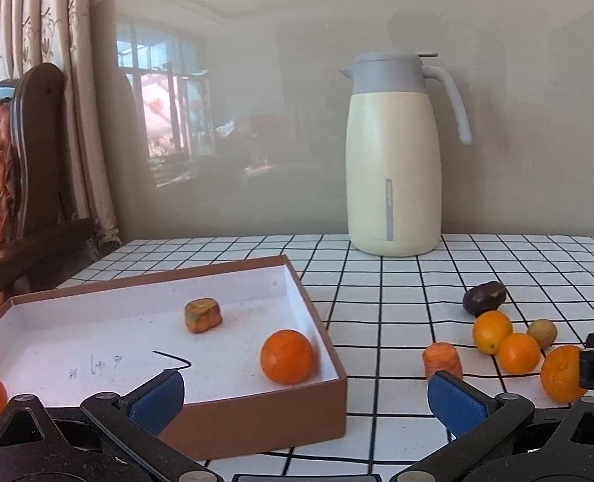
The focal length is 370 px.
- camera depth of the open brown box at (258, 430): 7.2 inches
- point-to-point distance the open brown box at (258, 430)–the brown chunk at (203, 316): 6.0 inches
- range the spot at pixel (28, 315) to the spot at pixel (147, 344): 6.6 inches
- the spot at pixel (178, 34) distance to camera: 22.8 inches
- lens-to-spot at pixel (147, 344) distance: 12.1 inches
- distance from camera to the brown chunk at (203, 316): 12.5 inches
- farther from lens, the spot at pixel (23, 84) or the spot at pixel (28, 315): the spot at pixel (23, 84)
